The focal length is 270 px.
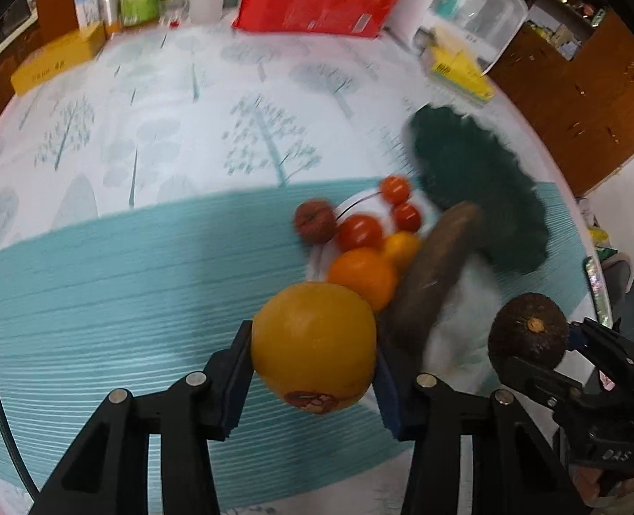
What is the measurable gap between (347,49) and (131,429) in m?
0.509

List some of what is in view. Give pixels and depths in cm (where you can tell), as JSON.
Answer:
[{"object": "wrinkled red fruit", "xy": [314, 226], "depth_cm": 18.1}, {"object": "yellow box", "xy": [58, 63]}, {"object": "clear container", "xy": [472, 4]}, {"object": "large orange", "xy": [314, 346], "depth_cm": 8.7}]

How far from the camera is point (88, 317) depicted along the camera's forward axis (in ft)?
0.451

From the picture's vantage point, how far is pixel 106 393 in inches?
4.86

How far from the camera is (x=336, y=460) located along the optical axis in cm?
14.8

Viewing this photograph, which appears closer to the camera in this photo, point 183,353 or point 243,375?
point 243,375

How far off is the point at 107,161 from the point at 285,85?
0.696 feet

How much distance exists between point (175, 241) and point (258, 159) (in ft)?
0.326

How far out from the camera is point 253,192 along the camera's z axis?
206 millimetres

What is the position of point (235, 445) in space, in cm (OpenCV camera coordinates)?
(-5.1, 11.9, 13.7)

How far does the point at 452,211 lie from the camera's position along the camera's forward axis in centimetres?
14.3

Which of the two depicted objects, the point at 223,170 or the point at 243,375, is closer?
the point at 243,375

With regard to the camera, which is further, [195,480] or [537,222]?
[537,222]

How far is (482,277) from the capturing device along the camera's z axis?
9.36 inches

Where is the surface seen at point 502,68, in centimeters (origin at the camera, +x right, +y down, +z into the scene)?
(139.4, -139.6, 129.3)

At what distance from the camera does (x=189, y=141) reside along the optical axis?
0.210 m

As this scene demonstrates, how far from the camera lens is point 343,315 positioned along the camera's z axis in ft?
0.309

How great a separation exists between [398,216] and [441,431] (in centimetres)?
18.2
